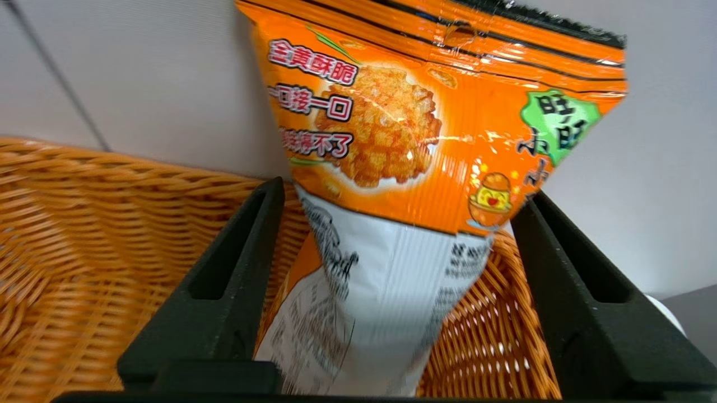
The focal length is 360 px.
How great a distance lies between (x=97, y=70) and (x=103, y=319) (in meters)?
0.14

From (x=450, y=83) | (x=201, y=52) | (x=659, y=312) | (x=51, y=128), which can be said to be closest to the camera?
(x=659, y=312)

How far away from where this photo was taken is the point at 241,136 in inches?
6.16

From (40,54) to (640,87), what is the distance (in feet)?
0.68

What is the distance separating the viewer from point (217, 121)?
14.9 cm

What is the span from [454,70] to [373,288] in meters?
0.06

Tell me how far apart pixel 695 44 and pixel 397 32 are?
0.309 ft

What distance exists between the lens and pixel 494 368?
0.575ft

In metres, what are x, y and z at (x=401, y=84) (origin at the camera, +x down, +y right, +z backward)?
(-0.030, 0.010, -0.090)

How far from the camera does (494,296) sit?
187mm

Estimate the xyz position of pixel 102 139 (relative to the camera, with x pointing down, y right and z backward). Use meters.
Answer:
(-0.029, -0.117, -0.163)

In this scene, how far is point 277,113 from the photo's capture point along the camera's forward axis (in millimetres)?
96

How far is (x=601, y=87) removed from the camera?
100 millimetres

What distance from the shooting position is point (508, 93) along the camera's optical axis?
9.5 centimetres

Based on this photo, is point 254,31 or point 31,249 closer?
point 254,31

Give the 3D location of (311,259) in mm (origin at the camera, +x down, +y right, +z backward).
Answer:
(22, -20, -145)

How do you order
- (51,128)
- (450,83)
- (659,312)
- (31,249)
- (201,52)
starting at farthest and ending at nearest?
(31,249), (51,128), (201,52), (450,83), (659,312)

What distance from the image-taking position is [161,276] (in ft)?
0.71

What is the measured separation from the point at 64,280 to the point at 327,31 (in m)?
0.22

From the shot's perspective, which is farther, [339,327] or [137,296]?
[137,296]

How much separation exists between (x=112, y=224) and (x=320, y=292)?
13.0 centimetres

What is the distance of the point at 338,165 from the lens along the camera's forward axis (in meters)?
0.09

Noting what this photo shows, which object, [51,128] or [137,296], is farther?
[137,296]
